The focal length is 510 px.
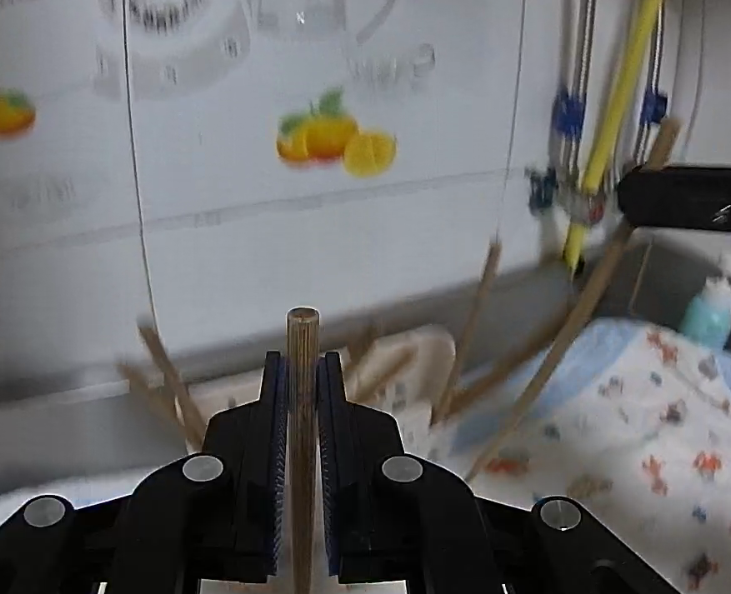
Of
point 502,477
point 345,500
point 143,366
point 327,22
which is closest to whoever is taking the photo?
point 345,500

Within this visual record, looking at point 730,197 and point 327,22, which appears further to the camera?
point 327,22

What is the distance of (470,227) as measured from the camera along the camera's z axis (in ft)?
1.584

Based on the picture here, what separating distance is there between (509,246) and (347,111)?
25.1cm

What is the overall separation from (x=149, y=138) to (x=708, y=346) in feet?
2.103

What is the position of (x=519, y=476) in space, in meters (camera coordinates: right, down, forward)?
(0.145, 0.168, 0.444)

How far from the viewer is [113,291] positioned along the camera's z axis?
0.335 metres

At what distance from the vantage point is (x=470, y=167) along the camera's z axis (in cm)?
44.6

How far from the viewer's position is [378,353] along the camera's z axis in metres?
0.369

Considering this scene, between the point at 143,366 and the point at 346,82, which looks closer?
the point at 346,82

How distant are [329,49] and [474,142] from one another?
16.6cm

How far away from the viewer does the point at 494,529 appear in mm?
77

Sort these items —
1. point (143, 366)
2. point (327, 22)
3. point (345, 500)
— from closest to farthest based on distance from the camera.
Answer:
point (345, 500) < point (327, 22) < point (143, 366)

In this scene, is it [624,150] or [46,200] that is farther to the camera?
[624,150]

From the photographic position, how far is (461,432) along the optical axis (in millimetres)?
490

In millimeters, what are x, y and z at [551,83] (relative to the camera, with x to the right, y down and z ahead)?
(188, -202, 449)

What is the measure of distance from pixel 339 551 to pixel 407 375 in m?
0.318

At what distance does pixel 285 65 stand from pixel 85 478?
0.360m

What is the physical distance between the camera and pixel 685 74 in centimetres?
54.4

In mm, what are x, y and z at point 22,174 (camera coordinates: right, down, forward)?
(-214, -73, 263)

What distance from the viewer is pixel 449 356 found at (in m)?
0.379

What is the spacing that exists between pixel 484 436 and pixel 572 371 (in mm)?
162

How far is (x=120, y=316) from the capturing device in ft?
1.141
